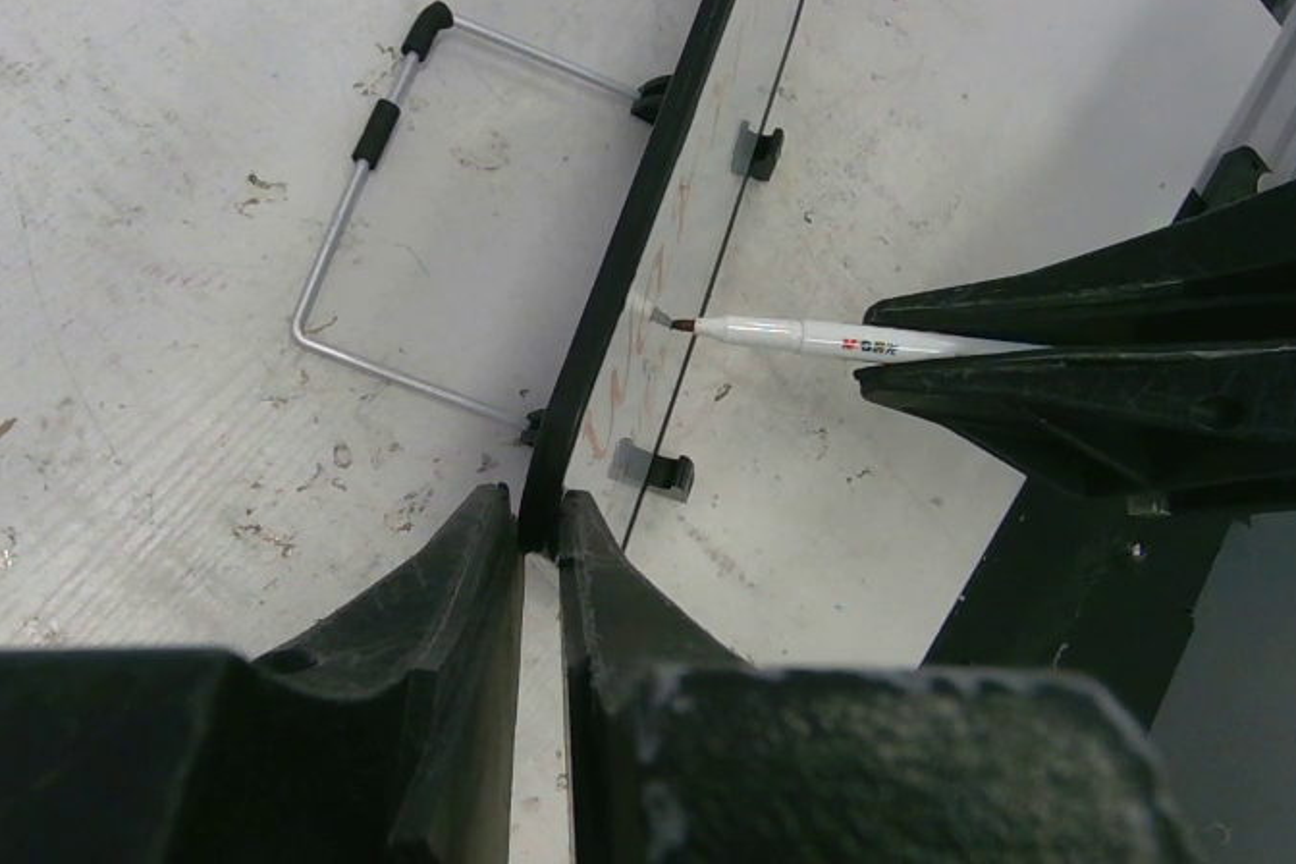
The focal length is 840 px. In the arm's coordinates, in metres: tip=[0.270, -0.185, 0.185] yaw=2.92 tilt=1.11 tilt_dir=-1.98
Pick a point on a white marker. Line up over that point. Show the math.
White marker: pixel (849, 342)
Spot straight below the gripper: (390, 537)
Offset right in the picture ≈ 0.100 m
Offset up in the picture ≈ 0.050 m
Picture right, in the arm's axes = (cos(yaw), sin(yaw)) = (cos(2.92), sin(2.92)) = (-0.976, 0.220)
Picture up, in the arm's axes = (-sin(yaw), cos(yaw)) = (-0.220, -0.976)
Move = offset right · picture right + offset up · picture up = 0.100 · (-0.976, 0.220) + 0.050 · (-0.220, -0.976) = (-0.109, -0.027) m
Goal = tip + move = (0.270, -0.185) + (-0.109, -0.027) = (0.161, -0.212) m
Length of the move = √((-0.109)² + (-0.027)²) = 0.112 m
Lined up before the move (within 0.02 m)? 0.112 ≥ 0.02, so no
